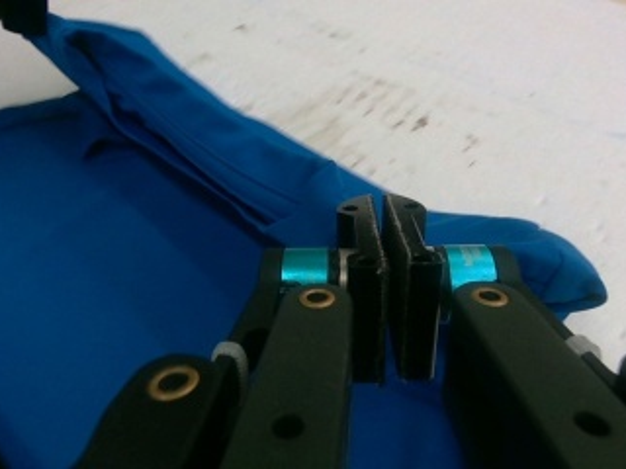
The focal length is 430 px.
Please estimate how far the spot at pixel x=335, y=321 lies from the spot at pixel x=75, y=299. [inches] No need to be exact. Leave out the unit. 6
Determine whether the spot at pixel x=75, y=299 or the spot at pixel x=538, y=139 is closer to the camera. spot at pixel x=75, y=299
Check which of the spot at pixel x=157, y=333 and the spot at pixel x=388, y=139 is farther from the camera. spot at pixel x=388, y=139
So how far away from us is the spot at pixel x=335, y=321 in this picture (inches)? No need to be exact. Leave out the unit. 3
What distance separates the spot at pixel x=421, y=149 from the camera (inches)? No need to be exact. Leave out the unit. 9
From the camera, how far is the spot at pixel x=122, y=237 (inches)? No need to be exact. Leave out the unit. 8
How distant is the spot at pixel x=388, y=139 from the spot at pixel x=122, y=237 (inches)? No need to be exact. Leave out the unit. 6
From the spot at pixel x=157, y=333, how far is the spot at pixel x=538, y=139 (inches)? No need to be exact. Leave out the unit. 9
